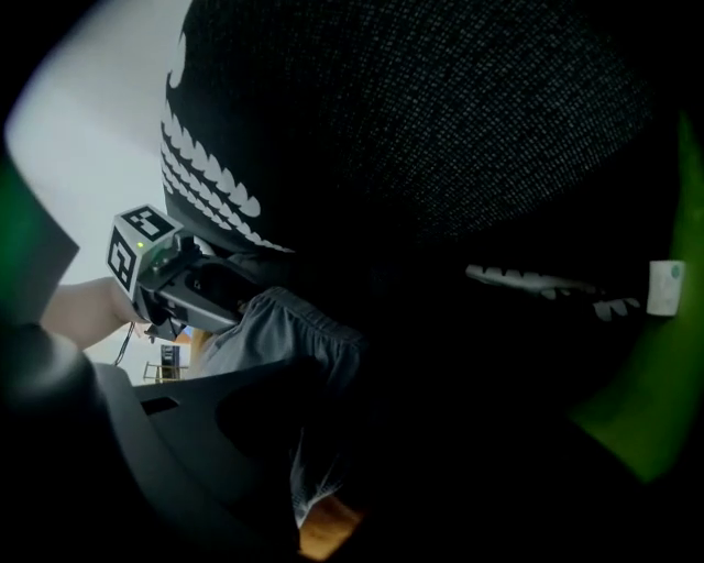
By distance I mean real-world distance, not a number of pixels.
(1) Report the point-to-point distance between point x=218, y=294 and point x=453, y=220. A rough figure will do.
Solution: About 25 cm, straight-line.
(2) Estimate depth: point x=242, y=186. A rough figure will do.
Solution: It's 12 cm away.
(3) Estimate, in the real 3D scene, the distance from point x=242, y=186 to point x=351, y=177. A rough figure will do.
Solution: They're about 10 cm apart.
